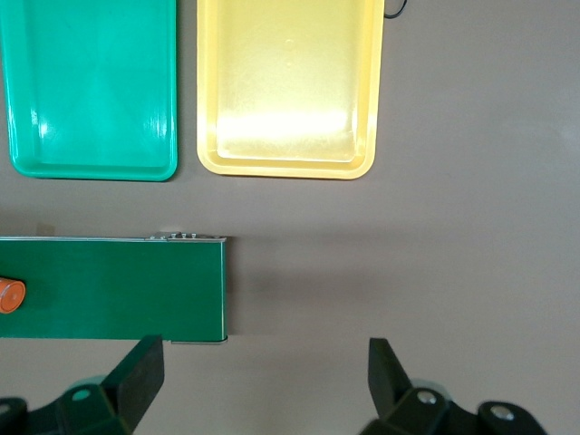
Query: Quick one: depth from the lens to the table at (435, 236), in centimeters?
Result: 57
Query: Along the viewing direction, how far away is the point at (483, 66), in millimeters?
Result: 530
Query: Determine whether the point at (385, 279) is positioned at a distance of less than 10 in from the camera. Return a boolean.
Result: False
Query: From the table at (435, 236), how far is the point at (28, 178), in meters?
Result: 0.66
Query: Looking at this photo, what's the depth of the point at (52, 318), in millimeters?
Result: 510
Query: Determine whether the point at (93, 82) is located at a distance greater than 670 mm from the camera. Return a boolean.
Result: False
